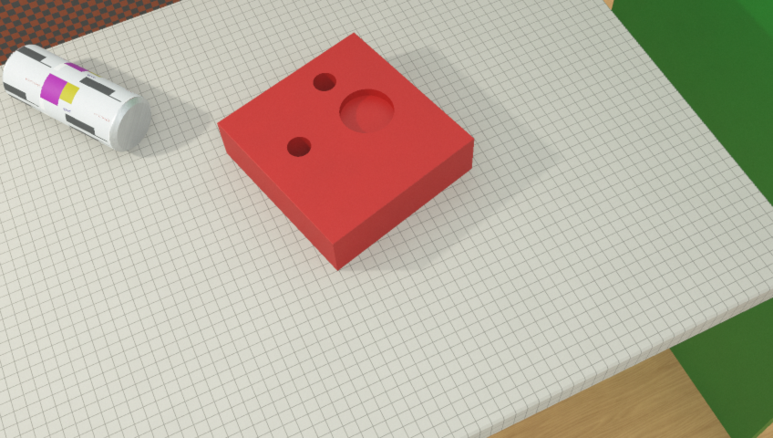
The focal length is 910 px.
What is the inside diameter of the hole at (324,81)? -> 2.1 centimetres
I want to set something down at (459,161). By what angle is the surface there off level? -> 90 degrees
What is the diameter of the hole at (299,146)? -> 2.1 centimetres
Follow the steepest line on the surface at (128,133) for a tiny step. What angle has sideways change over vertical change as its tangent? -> 0 degrees
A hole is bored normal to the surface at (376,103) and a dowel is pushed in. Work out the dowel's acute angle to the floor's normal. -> 0 degrees
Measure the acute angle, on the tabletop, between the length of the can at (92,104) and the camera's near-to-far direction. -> 56 degrees
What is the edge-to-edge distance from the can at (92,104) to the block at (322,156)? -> 7.4 centimetres
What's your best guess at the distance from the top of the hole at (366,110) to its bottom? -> 0.9 centimetres
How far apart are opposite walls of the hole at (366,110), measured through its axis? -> 4.8 centimetres
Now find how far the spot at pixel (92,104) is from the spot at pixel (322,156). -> 21.0 centimetres
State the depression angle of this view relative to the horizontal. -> 59 degrees
